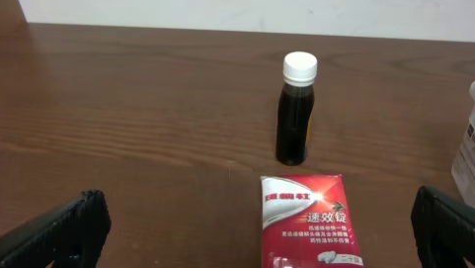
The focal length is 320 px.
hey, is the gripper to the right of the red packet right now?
No
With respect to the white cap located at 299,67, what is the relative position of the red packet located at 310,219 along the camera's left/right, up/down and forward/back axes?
Right 0.3 centimeters, down 11.5 centimeters, back 4.0 centimeters
